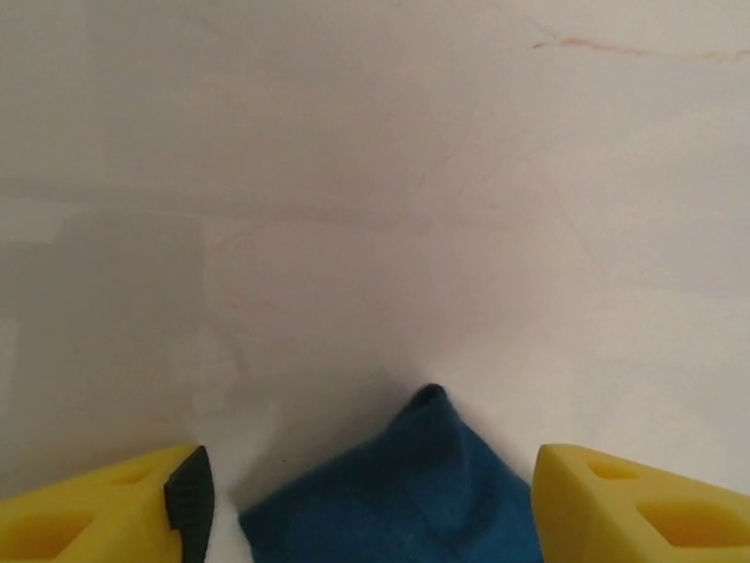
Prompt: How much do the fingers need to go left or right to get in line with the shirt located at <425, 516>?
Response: right by 0.010 m

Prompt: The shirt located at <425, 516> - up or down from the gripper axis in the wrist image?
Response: down

